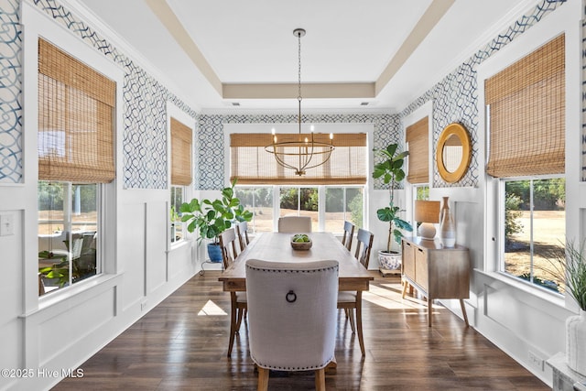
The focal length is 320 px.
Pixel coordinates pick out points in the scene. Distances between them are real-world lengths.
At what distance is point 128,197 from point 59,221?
733mm

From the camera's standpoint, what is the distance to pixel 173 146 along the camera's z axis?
14.3 ft

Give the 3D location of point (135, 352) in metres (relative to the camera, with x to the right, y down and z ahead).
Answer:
(-1.30, 1.29, 2.65)

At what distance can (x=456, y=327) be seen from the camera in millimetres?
3127

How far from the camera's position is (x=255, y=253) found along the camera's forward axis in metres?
2.92

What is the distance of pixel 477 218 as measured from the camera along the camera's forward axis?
3.10 meters

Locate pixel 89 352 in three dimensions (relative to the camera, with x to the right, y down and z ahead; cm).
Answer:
(-163, 126, 257)

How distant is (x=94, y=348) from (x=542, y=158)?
3738 millimetres

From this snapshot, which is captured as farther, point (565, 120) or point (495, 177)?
point (495, 177)

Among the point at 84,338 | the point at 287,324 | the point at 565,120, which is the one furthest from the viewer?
the point at 84,338

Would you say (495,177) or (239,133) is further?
(239,133)

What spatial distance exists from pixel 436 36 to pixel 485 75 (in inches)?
22.9

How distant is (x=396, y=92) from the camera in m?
4.54

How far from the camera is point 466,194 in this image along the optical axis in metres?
3.28

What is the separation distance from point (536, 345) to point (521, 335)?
0.50ft

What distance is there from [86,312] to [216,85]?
316 cm

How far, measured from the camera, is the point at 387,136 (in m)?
5.41

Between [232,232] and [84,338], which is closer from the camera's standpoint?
[84,338]

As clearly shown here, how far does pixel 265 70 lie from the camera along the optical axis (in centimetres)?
430

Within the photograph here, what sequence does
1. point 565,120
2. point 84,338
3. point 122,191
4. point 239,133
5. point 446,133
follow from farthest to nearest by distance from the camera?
point 239,133
point 446,133
point 122,191
point 84,338
point 565,120

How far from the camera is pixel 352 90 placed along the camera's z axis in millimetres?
4836

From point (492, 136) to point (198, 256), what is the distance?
4.32 m

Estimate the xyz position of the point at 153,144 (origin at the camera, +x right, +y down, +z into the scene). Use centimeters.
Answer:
(-162, -60, 373)
